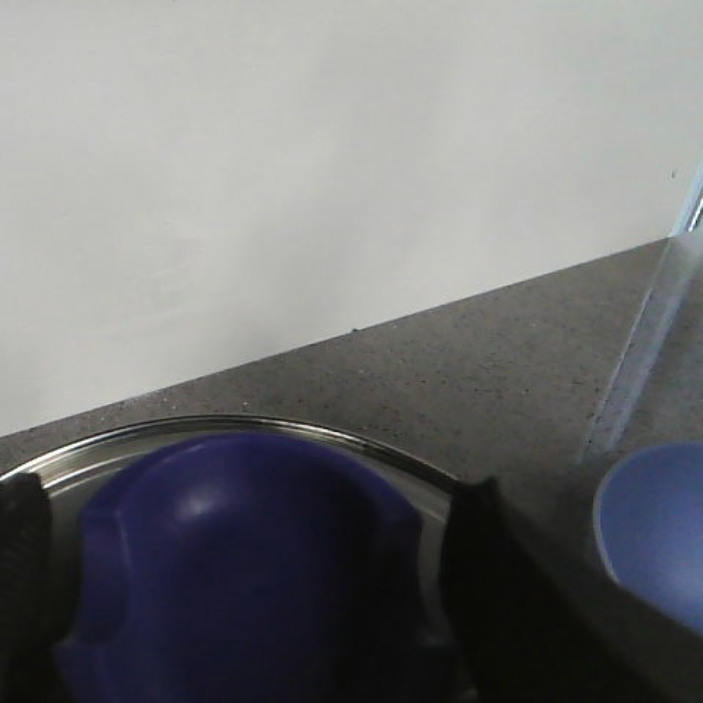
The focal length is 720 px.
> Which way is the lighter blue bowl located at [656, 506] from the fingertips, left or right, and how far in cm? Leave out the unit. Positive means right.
+18.5
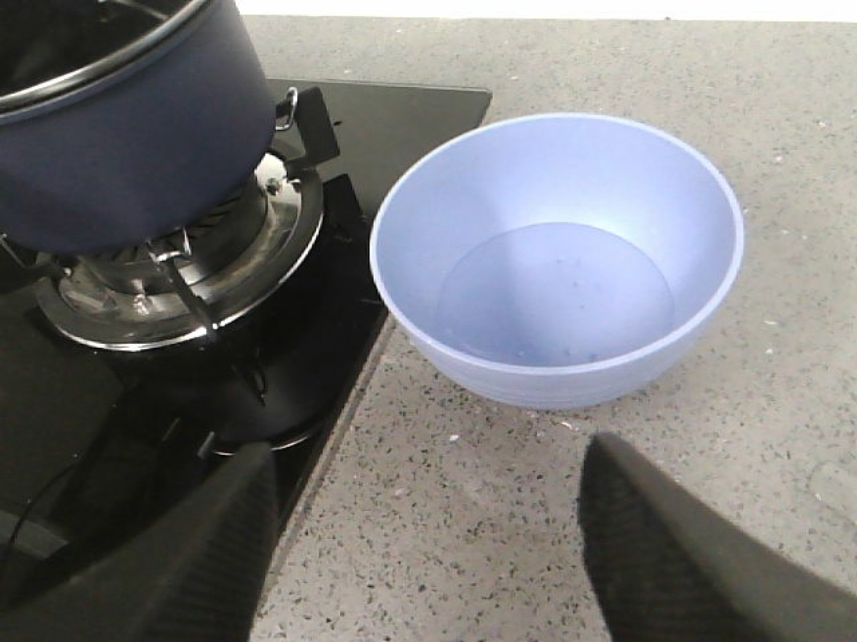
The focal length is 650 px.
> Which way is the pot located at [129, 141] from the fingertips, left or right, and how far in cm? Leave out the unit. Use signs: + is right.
-12.4
